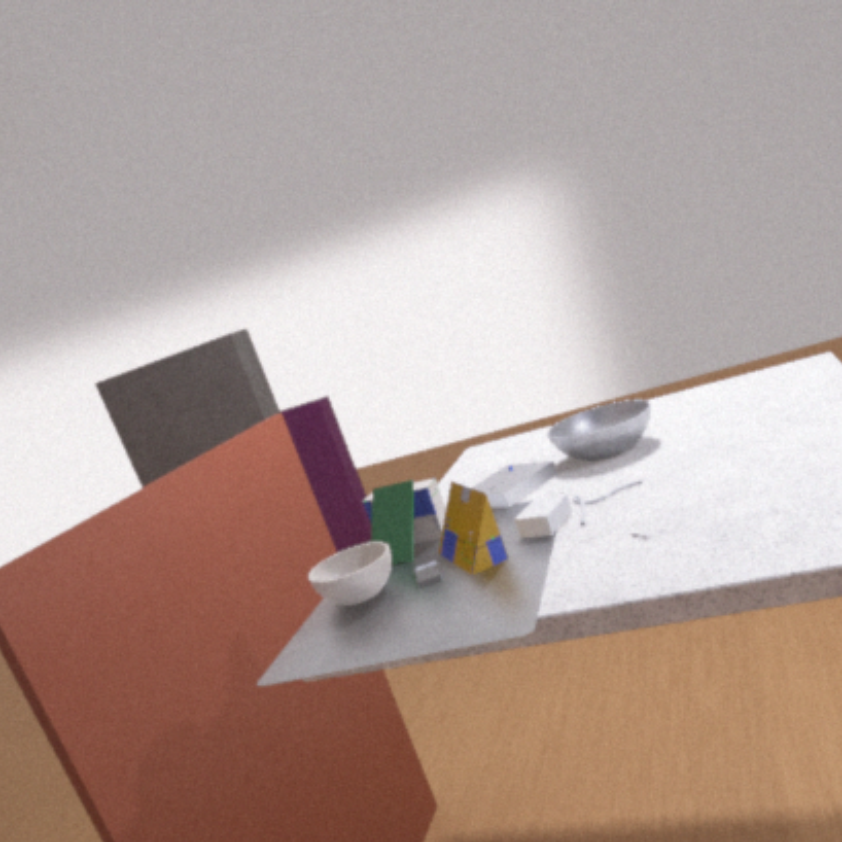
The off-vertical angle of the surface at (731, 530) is 90°.
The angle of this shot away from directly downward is 81°.
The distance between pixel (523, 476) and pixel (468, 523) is 8.8 inches.
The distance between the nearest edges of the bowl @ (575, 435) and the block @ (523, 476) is 0.8 inches.
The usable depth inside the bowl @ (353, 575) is 1.6 inches.
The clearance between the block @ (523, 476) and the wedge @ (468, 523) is 3.8 inches.
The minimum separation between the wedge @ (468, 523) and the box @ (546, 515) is 1.4 inches.
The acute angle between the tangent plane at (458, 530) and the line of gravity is 30°.
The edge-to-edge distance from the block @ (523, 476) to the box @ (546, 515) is 3.4 inches.
